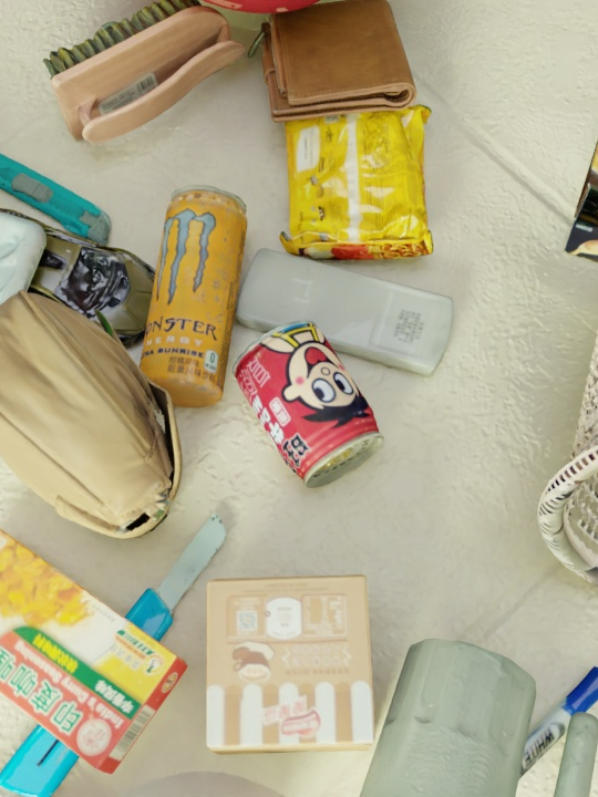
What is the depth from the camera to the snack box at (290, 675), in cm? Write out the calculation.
Edges: (290, 577), (290, 751)
Physical size parallel to the image plane ≈ 10.3 cm
Size in pixels = 751 − 577 = 174 px
Focal length ≈ 1020 px
Distance from the camera = focal length × physical size ÷ size in pixels = 1020 × 10.3 ÷ 174 = 60.4 cm
